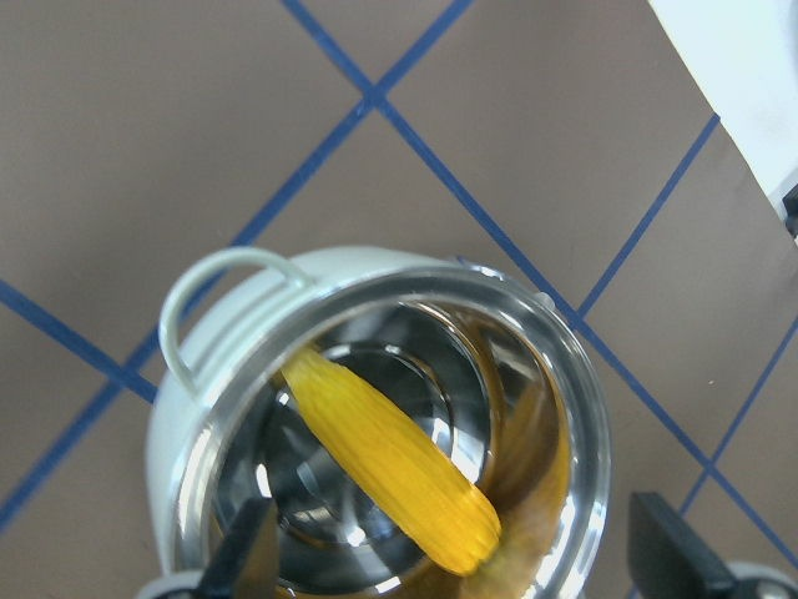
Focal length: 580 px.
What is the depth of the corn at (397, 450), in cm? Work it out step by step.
True span ~ 4.6 cm
Endpoints: (361, 486), (420, 429)
Apparent span = sqrt((420 - 361)**2 + (486 - 429)**2) = 82 px
Depth = focal length * true span / apparent span = 580 * 4.6 / 82 = 32.5 cm
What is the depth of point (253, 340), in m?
0.24
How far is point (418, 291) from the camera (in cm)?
28.0
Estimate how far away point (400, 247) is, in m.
0.41
